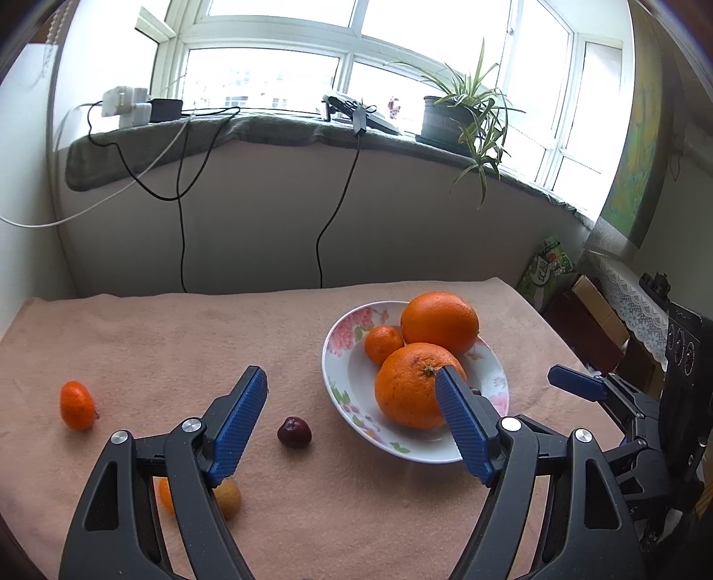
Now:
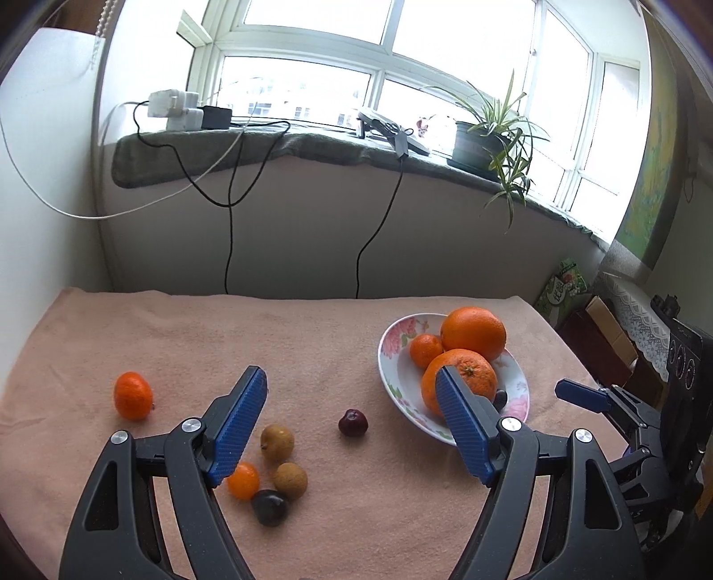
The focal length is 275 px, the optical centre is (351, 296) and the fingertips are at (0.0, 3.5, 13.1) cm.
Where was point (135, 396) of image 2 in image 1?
[75, 407]
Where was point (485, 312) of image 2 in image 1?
[451, 297]
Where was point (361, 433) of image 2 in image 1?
[305, 444]
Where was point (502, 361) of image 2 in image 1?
[476, 353]
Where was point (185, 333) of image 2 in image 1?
[129, 337]
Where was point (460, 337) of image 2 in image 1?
[422, 328]
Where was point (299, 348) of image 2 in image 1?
[241, 347]
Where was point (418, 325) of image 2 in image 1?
[375, 315]
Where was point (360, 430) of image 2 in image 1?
[302, 440]
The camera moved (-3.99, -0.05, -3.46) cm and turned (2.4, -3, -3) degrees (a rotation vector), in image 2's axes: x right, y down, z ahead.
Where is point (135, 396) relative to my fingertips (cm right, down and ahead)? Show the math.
Same point in image 1: (75, 407)
Lens distortion: too large to triangulate
Depth by eye ≈ 15.8 cm
Right of the camera ≈ -17.3 cm
Down from the camera ≈ 8.0 cm
Offset = (right, down, depth) - fingertips = (-17.3, 8.0, 15.8) - (0.0, 3.5, 13.1) = (-17.3, 4.5, 2.7) cm
If I closed now, would that point be between the fingertips? no
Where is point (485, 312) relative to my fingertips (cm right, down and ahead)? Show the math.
Same point in image 1: (451, 297)
Lens distortion: too large to triangulate
Depth by eye ≈ 27.1 cm
Right of the camera ≈ 14.5 cm
Down from the camera ≈ 1.7 cm
Offset = (right, down, depth) - fingertips = (14.5, 1.7, 27.1) - (0.0, 3.5, 13.1) = (14.5, -1.8, 14.0) cm
If I closed now, would that point be between the fingertips? no
